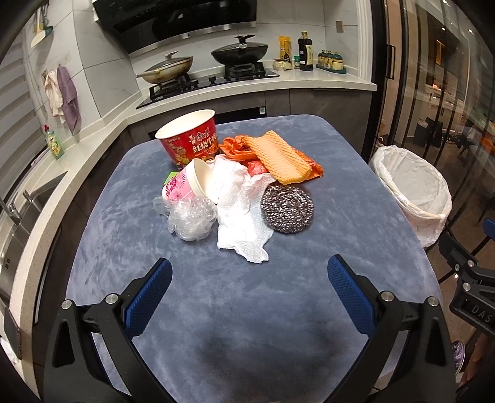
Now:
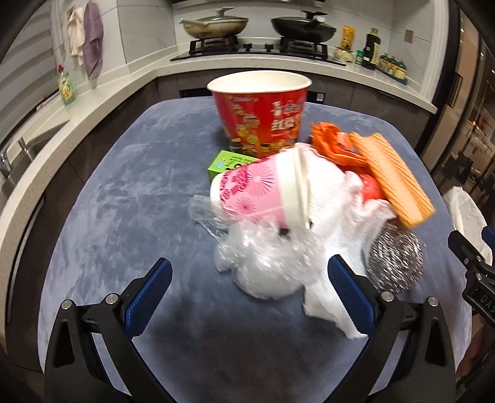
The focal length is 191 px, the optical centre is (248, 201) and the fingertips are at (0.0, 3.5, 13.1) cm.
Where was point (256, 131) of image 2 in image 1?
[186, 155]
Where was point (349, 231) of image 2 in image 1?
[245, 198]
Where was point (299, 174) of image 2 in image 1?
[194, 171]
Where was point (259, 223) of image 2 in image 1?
[183, 201]
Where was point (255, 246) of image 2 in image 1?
[179, 210]
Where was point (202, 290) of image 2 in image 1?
[164, 247]
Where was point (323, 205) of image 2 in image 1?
[222, 186]
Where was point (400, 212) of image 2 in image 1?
[277, 176]
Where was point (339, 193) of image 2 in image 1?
[230, 177]
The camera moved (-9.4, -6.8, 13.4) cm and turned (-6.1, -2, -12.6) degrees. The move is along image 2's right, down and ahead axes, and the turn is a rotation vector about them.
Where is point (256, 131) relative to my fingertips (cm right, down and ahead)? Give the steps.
Same point in image 1: (186, 155)
Lens distortion: too large to triangulate
Depth by eye ≈ 21.6 cm
Right of the camera ≈ 1.0 cm
Down from the camera ≈ -8.2 cm
From the fingertips = (right, down, depth) − fingertips = (1.0, -8.2, 21.6) − (0.0, 3.5, 13.1) = (1.0, -11.7, 8.5) cm
Between the fingers? no
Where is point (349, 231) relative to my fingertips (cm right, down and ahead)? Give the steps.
Same point in image 1: (245, 198)
Lens distortion: too large to triangulate
Depth by eye ≈ 17.4 cm
Right of the camera ≈ 10.3 cm
Down from the camera ≈ 3.1 cm
From the fingertips = (right, down, depth) − fingertips = (10.3, 3.1, 17.4) − (0.0, 3.5, 13.1) = (10.3, -0.4, 4.3) cm
Between the fingers? no
